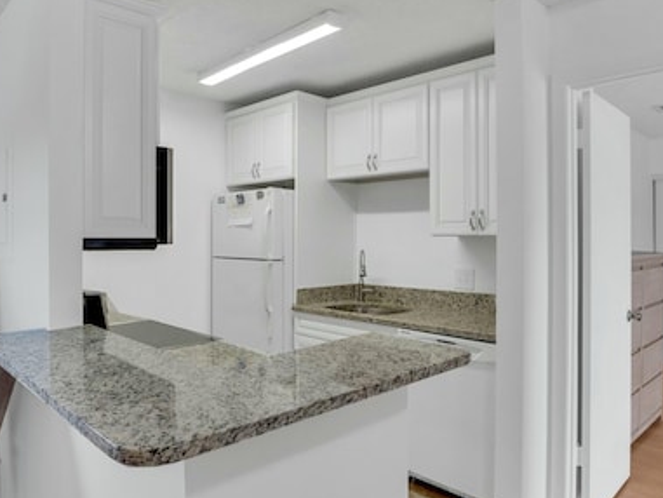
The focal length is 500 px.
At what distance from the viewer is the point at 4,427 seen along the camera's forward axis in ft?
7.06

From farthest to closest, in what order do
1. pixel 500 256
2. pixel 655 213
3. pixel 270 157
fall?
pixel 655 213 → pixel 270 157 → pixel 500 256

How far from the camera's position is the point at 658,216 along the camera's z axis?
582 centimetres

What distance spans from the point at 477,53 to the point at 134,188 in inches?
85.3

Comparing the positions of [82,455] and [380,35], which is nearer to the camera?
[82,455]

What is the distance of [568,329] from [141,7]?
2350mm

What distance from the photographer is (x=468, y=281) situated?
11.0ft

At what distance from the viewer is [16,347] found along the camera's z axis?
149cm

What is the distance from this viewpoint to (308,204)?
3557mm

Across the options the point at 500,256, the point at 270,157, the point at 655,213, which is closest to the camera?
the point at 500,256

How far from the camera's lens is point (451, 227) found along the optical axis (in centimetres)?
305

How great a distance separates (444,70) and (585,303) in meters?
1.50

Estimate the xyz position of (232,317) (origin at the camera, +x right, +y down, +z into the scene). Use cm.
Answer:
(-76, 51, 368)

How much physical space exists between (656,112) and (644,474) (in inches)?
122

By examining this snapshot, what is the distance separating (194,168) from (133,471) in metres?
2.91

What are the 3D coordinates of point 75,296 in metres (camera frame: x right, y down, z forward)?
(-0.96, 0.18, 1.78)

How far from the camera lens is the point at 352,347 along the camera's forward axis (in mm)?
1503

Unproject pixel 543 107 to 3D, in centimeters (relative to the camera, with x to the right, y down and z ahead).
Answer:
(96, -66, 241)

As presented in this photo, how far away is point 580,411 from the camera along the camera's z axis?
2541mm

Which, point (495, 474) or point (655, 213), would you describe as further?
point (655, 213)

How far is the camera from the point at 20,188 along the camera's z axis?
1.95 meters

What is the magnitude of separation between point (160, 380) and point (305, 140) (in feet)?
8.52

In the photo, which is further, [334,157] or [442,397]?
[334,157]
